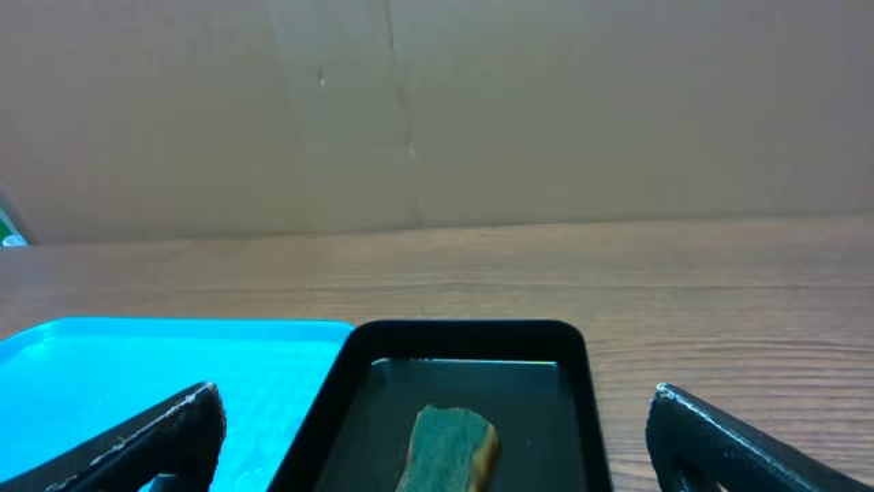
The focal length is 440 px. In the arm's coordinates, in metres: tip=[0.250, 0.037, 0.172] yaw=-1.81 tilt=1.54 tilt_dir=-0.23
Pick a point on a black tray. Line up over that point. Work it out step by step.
Black tray: at (499, 368)
Going straight down, the gripper lands: below the image
Offset right in the image ≈ 0.030 m
Offset up in the image ≈ 0.211 m
Image right, in the arm's axes = (cos(yaw), sin(yaw)) = (cos(-1.81), sin(-1.81)) = (-0.237, -0.972)
Image up, in the arm's axes = (-sin(yaw), cos(yaw)) = (0.972, -0.237)
Move = offset right × image right + offset up × image up = 0.030 × (-0.237, -0.972) + 0.211 × (0.972, -0.237) = (0.198, -0.079) m
Target = tip + move = (0.250, 0.037) + (0.198, -0.079) = (0.448, -0.042) m
Length of the move = √(0.198² + (-0.079)²) = 0.213 m
Lined up to begin with (within 0.02 m)? 0.213 ≥ 0.02, so no
